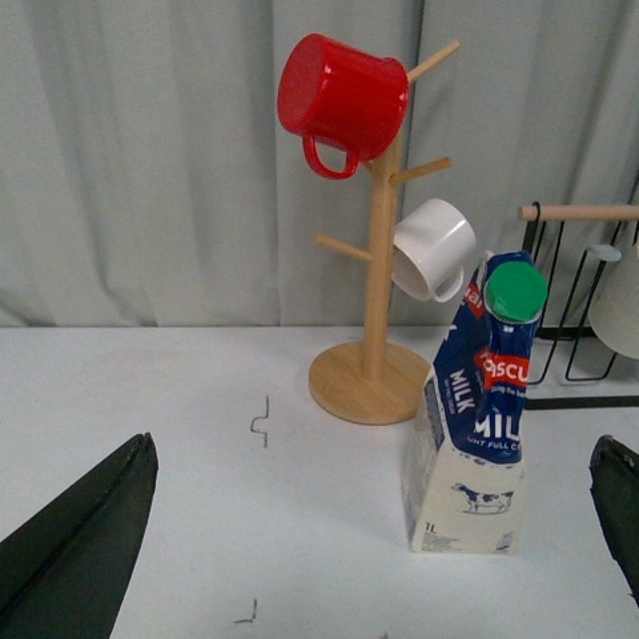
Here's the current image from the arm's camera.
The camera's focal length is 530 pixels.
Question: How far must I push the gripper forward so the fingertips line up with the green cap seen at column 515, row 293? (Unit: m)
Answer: 0.16 metres

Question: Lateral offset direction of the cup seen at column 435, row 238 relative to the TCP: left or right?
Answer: right

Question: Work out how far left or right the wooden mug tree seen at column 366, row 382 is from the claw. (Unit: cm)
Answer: right: 4 centimetres

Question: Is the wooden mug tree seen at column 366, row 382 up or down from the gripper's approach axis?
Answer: down

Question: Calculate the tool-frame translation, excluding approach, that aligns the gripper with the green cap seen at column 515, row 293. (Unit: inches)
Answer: right: 4 inches and down: 2 inches

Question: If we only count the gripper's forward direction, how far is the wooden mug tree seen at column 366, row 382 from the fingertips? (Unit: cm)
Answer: 34 centimetres

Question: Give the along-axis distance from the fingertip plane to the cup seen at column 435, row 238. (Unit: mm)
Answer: 350 millimetres

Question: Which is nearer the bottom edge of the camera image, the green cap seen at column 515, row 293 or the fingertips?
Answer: the fingertips

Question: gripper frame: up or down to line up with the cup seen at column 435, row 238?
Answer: down

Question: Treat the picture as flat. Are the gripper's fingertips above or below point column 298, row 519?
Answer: above

